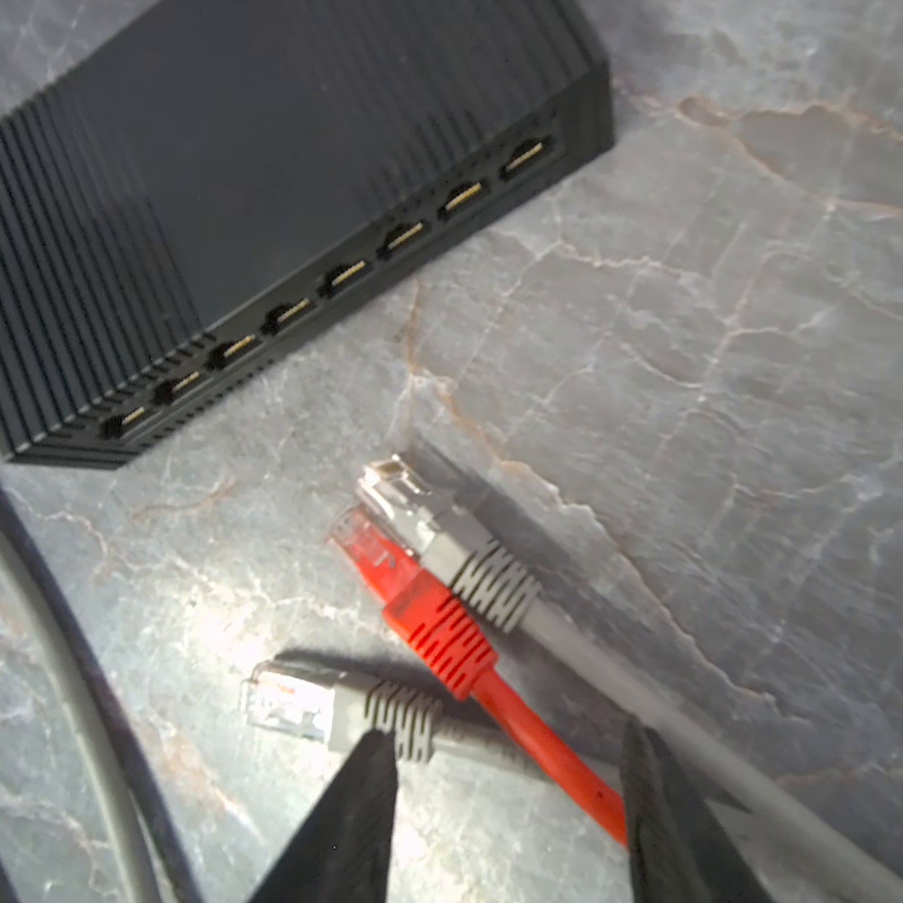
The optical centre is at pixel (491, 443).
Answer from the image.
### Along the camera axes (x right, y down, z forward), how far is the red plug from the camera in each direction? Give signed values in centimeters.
(-1.5, 3.3, 11.2)

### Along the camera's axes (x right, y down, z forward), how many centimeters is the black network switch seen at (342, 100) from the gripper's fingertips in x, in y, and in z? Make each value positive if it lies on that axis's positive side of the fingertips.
(-3.0, -11.0, 1.6)

